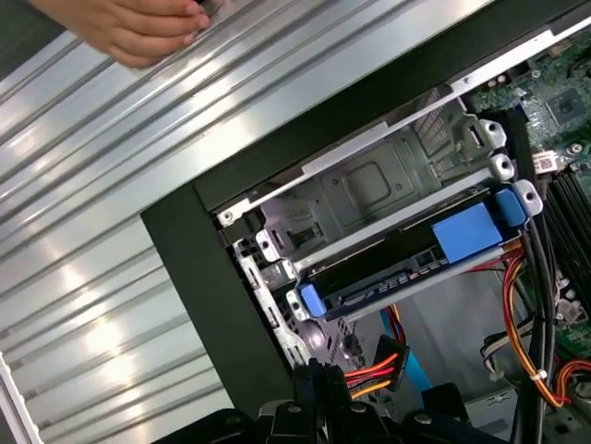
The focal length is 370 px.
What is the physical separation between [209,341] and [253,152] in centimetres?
10.0

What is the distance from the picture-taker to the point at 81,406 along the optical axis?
16.60 inches

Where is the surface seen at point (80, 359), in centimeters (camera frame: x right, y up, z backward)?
(-25.0, -15.5, -42.0)

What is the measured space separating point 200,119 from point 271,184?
0.735 ft

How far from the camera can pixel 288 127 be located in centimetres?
17.3

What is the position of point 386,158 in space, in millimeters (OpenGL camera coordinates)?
(83, 61, -332)

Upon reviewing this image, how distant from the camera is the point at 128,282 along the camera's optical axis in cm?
40.4

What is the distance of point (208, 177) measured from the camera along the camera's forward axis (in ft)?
0.602

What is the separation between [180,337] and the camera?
392 millimetres

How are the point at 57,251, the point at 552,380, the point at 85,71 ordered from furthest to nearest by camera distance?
1. the point at 57,251
2. the point at 85,71
3. the point at 552,380

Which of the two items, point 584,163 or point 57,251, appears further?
point 57,251

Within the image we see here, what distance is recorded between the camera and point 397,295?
19.4cm

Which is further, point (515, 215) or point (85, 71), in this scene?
point (85, 71)

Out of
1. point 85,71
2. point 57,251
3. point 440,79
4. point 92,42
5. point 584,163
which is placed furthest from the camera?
point 57,251

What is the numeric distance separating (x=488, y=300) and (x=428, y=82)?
0.787ft

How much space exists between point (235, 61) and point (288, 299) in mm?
266

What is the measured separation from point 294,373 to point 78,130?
0.389 meters

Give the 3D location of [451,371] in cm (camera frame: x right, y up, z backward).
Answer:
(14.4, -13.4, -33.5)

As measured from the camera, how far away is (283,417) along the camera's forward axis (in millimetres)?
101

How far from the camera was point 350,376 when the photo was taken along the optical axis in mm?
166

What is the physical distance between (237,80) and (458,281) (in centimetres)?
28.4

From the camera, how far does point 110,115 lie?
15.41 inches

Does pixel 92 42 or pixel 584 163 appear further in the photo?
pixel 92 42
